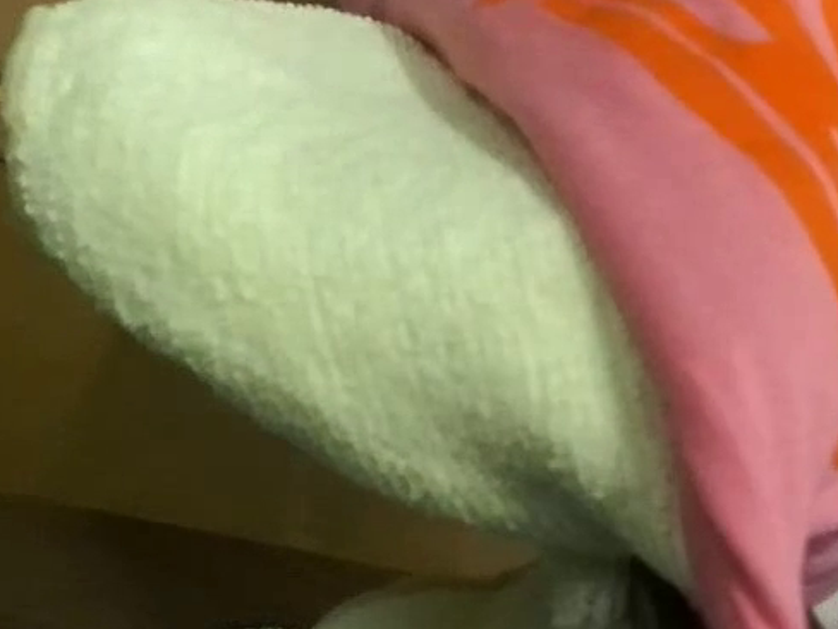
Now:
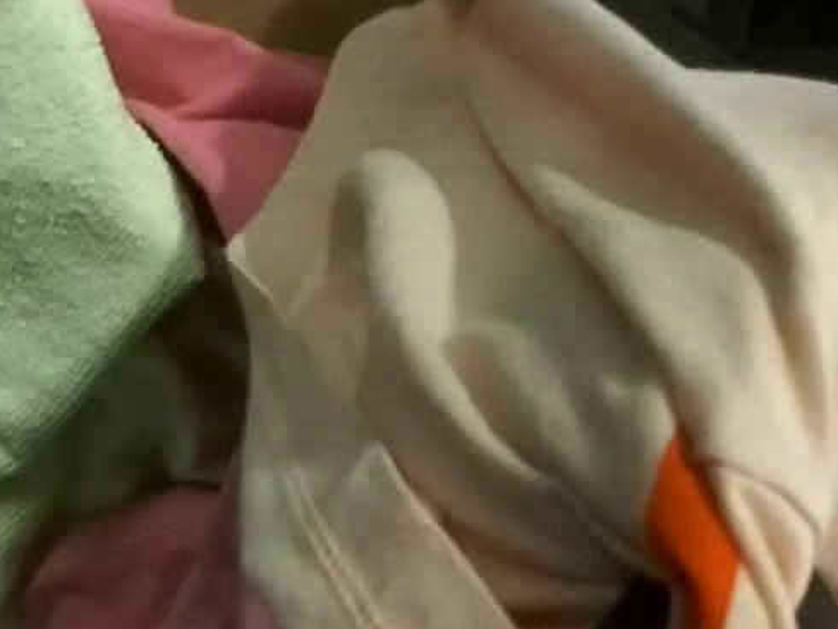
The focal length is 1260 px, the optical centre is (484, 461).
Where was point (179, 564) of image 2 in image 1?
hidden
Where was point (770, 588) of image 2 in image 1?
moved
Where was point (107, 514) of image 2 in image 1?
hidden
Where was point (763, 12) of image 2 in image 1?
out of view
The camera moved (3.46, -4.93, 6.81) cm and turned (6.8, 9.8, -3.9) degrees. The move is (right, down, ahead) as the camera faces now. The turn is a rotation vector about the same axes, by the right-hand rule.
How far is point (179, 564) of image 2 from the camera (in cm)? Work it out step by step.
Same point in image 1: hidden, so can't triangulate
Depth by eye ≈ 40.6 cm
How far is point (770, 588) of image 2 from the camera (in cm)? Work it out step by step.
Same point in image 1: it moved, so can't triangulate
Depth by eye ≈ 14.8 cm
